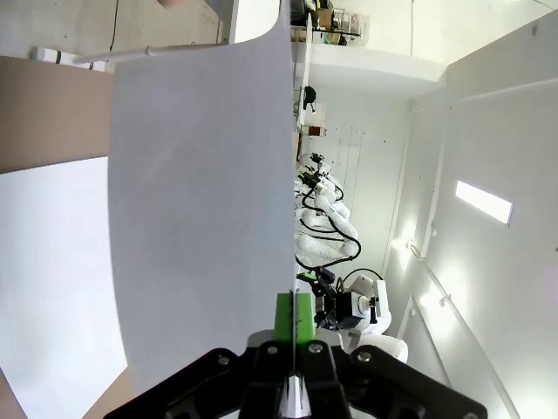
farther from lens, the spot at pixel x=443, y=221 or the spot at pixel x=358, y=163 - The spot at pixel x=358, y=163
distance the spot at pixel x=443, y=221 to the spot at pixel x=405, y=299 - 4.5 feet
measured depth of the spot at pixel x=477, y=168 - 7.7 feet
distance camera to the spot at pixel x=42, y=393 - 0.7 feet
the spot at pixel x=447, y=371 z distance from camera - 8.1 feet
